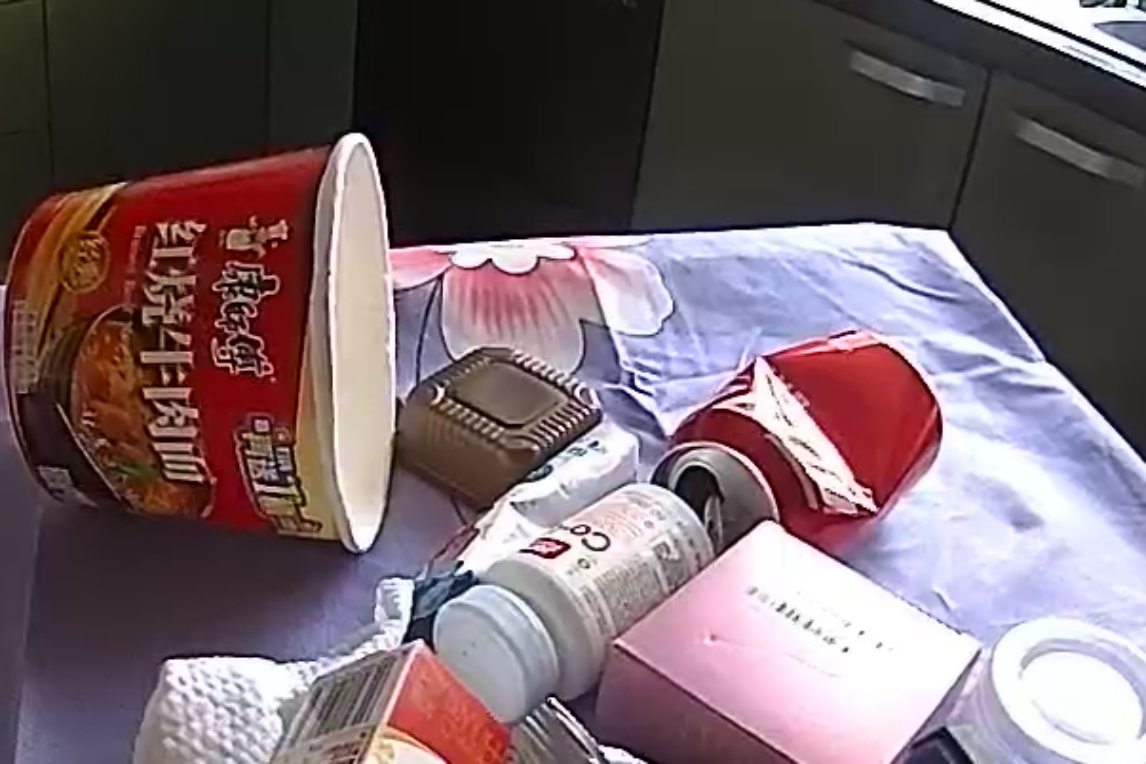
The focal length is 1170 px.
Horizontal centring check: should the instant-noodle bowl near x=200, y=360 move left or right, with the camera held still?
Answer:
right
Is the instant-noodle bowl near x=200, y=360 wider than 6 in in width? Reply YES or NO.
Answer:
NO
